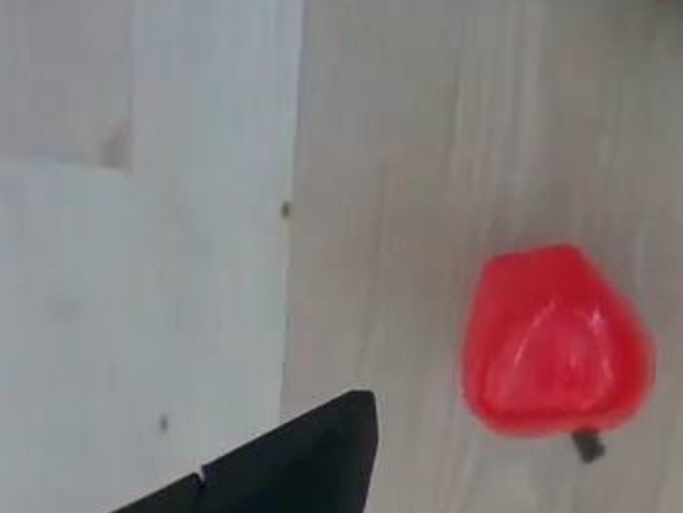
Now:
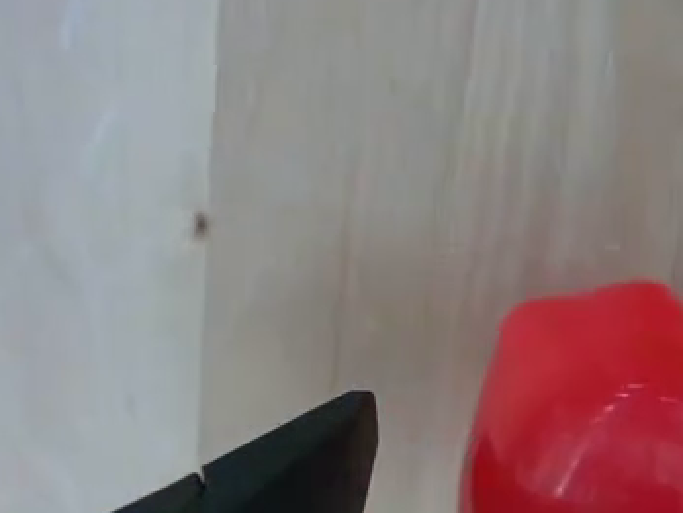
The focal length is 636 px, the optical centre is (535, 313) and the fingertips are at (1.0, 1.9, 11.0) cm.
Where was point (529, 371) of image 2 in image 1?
[499, 293]
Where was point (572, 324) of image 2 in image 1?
[522, 267]
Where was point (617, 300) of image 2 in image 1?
[548, 253]
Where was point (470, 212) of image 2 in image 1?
[459, 198]
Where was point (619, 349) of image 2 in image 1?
[548, 281]
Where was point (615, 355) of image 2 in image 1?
[545, 285]
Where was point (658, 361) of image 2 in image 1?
[568, 288]
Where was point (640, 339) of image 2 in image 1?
[560, 276]
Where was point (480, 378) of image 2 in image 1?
[469, 301]
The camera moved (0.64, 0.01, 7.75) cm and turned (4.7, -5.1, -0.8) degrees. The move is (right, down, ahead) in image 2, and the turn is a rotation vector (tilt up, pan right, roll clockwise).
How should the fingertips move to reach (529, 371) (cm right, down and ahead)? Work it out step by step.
Same point in image 1: (499, 293)
Lens distortion: small
With the camera's turn undone = (499, 293) rotated by (-4.7, 5.1, 0.8) degrees = (556, 345)
Shift in x = 556 - 529 = 27 px
Pixels from centre = 556 - 535 = 21 px
Depth = (focal length * move right - pixels from centre * move ahead) / shift = (636 * 0.64 - 21 * 7.75) / 27 = (407.04 - 162.75) / 27 = 244.29 / 27 = 9.0 cm
Right of the camera = (x - centre x) * depth / focal length = (529 - 535) * 9.0 / 636 = -0.1 cm
Down from the camera = (y - centre y) * depth / focal length = (371 - 313) * 9.0 / 636 = 0.8 cm
Offset = (right, down, depth) - fingertips = (-0.1, 0.8, 9.0) - (1.0, 1.9, 11.0) = (-1.1, -1.1, -2.0) cm
Would closing now pinch that exact spot? maybe
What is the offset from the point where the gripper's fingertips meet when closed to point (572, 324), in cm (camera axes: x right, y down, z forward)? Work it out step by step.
Same point in image 1: (522, 267)
Lens distortion: small
With the camera's turn undone = (522, 267) rotated by (-4.7, 5.1, 0.8) degrees = (579, 319)
Shift in x = 579 - 572 = 7 px, too small to triangulate
Depth ~ 10.8 cm
Right of the camera = (x - centre x) * depth / focal length = (572 - 535) * 10.8 / 636 = 0.6 cm
Down from the camera = (y - centre y) * depth / focal length = (324 - 313) * 10.8 / 636 = 0.2 cm
Offset = (right, down, depth) - fingertips = (0.6, 0.2, 10.8) - (1.0, 1.9, 11.0) = (-0.4, -1.7, -0.2) cm
Would closing now pinch that exact spot? maybe
